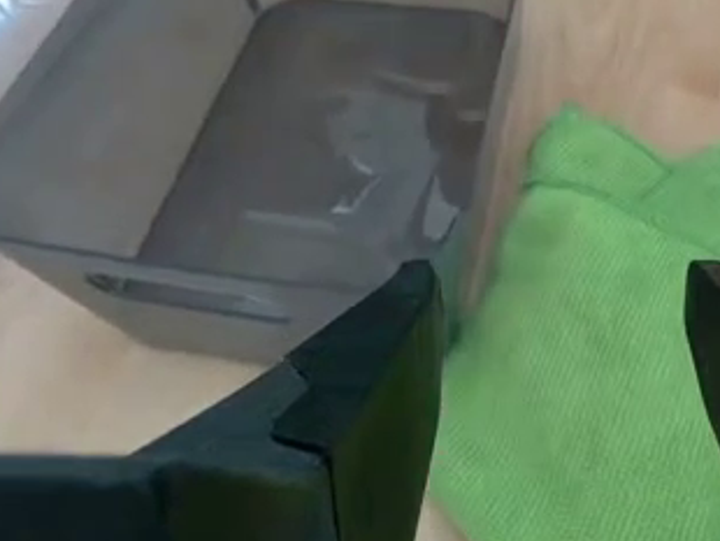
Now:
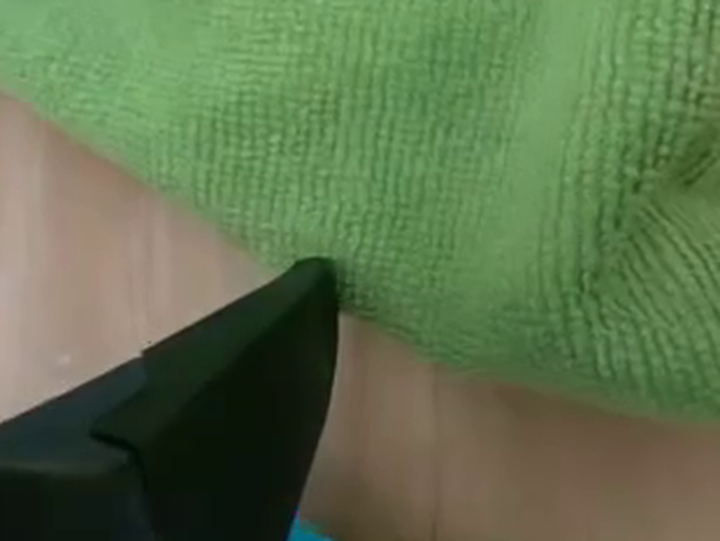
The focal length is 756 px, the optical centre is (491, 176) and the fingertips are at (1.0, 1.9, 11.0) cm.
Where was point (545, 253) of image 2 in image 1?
out of view
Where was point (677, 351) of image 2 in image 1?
out of view
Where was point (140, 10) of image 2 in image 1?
[536, 492]
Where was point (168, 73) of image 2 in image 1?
[545, 536]
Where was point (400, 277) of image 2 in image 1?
out of view
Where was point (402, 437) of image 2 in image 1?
out of view
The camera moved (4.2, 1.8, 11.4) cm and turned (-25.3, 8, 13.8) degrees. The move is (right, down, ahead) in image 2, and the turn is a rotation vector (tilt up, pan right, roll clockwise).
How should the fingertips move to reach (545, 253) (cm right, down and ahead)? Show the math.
Match in image 1: out of view, so can't triangulate
Depth by eye ≈ 9.5 cm
Right of the camera = (x − centre x) × depth / focal length = (545 − 491) × 9.5 / 756 = 0.7 cm
Down from the camera = (y − centre y) × depth / focal length = (253 − 176) × 9.5 / 756 = 1.0 cm
Offset = (right, down, depth) − fingertips = (0.7, 1.0, 9.5) − (1.0, 1.9, 11.0) = (-0.3, -0.9, -1.5) cm
Would closing now pinch that exact spot? maybe
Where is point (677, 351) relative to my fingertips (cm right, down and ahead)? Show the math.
Match in image 1: out of view, so can't triangulate
Depth by eye ≈ 9.8 cm
Right of the camera = (x − centre x) × depth / focal length = (677 − 491) × 9.8 / 756 = 2.4 cm
Down from the camera = (y − centre y) × depth / focal length = (351 − 176) × 9.8 / 756 = 2.3 cm
Offset = (right, down, depth) − fingertips = (2.4, 2.3, 9.8) − (1.0, 1.9, 11.0) = (1.4, 0.4, -1.2) cm
Would closing now pinch that exact spot? yes
